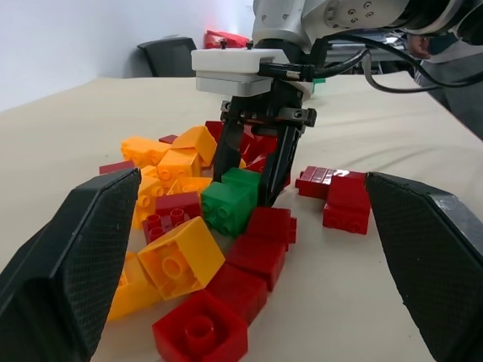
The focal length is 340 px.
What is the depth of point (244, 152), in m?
0.33
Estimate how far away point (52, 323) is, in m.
0.06
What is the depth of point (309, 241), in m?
0.24
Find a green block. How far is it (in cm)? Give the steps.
Position in the image: (226, 205)
Endpoints: (202, 203), (249, 216)
Apparent size = √((249 − 202)² + (216 − 203)²) = 49 px
True size ≈ 3.5 cm
Distance from the camera = focal length × true size / apparent size = 340 × 3.5 / 49 = 24.3 cm
